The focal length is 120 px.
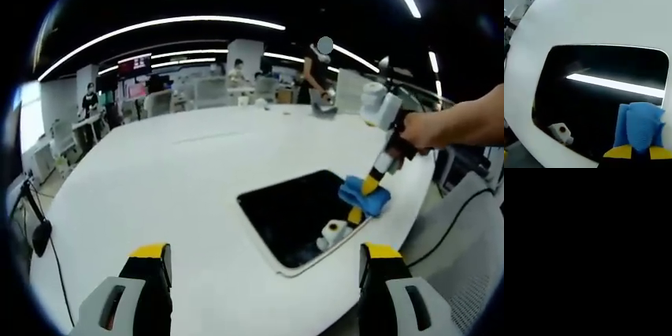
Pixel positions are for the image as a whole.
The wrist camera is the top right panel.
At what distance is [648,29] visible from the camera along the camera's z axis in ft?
0.48

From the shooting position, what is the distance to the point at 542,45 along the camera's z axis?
0.935ft

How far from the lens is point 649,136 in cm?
8.7

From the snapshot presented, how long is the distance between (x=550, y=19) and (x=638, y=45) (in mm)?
286

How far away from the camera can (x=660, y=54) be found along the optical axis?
122 millimetres

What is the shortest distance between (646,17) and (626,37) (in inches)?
1.89

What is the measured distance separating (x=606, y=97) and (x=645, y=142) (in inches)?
2.96

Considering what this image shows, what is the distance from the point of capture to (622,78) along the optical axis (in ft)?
0.47

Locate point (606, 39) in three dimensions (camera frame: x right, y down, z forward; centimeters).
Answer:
(2.5, -6.9, 17.9)

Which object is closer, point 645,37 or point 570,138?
point 645,37

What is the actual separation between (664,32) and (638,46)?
0.143 feet

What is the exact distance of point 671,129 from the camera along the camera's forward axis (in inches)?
4.01

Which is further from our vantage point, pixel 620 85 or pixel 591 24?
pixel 591 24

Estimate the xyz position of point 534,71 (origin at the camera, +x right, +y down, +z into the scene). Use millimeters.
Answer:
(-131, -29, 273)

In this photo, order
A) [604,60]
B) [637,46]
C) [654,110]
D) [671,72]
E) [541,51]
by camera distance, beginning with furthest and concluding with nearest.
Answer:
[541,51] > [604,60] > [637,46] > [671,72] > [654,110]

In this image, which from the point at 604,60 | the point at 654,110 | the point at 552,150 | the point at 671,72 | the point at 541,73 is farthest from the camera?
the point at 541,73

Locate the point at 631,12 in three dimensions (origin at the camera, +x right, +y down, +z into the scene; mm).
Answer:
(62, -122, 170)

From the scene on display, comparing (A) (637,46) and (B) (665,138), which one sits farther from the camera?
(A) (637,46)

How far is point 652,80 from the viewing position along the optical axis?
121 millimetres

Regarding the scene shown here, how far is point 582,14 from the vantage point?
9.27 inches

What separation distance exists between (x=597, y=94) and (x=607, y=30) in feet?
0.34

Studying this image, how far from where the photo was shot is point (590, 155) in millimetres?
144

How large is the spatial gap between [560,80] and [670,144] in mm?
184
